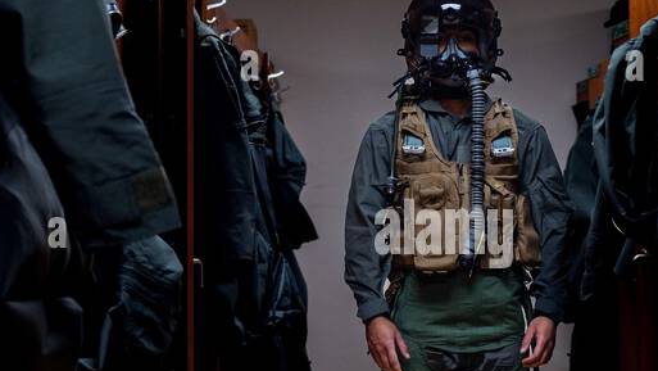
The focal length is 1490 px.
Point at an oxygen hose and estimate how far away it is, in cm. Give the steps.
Location: (476, 167)
Endpoints: (471, 275), (477, 69)
Size in pixels = sqrt((477 - 471)**2 + (275 - 69)**2) = 206 px
Physical size ~ 57.6 cm
Depth = focal length * physical size / size in pixels = 1490 * 57.6 / 206 = 416.6 cm
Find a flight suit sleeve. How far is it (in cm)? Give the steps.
Location: (367, 221)
Endpoints: (362, 320), (376, 121)
Size in pixels = sqrt((376 - 362)**2 + (320 - 121)**2) = 199 px
Physical size ~ 55.9 cm
Depth = focal length * physical size / size in pixels = 1490 * 55.9 / 199 = 418.5 cm
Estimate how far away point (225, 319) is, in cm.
498.6
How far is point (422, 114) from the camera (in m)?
4.25
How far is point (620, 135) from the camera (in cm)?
457.3
